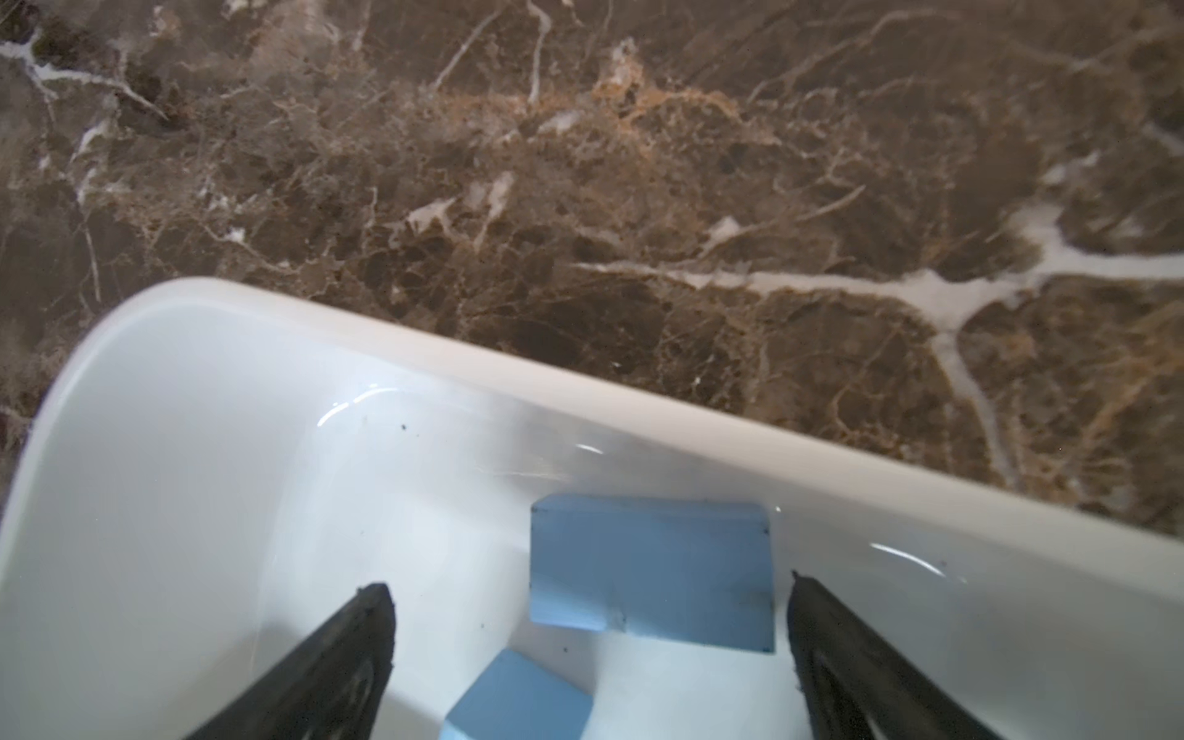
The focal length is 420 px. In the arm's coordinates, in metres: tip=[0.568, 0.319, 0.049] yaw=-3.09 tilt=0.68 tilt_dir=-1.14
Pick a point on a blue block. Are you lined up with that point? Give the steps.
Blue block: pixel (651, 571)
Where the gripper would land if lowered straight down: (603, 589)
Error right in the picture ≈ 0.012 m
Error up in the picture ≈ 0.005 m
Picture right, in the arm's axes = (cos(yaw), sin(yaw)) = (cos(-3.09), sin(-3.09)) = (-0.999, -0.052)
Picture up, in the arm's axes = (-sin(yaw), cos(yaw)) = (0.052, -0.999)
Move = error right * picture right + error up * picture up = 0.012 * (-0.999, -0.052) + 0.005 * (0.052, -0.999) = (-0.012, -0.006) m
Goal = tip + move = (0.568, 0.319) + (-0.012, -0.006) = (0.556, 0.313) m
Length of the move = sqrt((-0.012)^2 + (-0.006)^2) = 0.013 m
Lined up (within 0.02 m)? 0.013 < 0.02, so yes
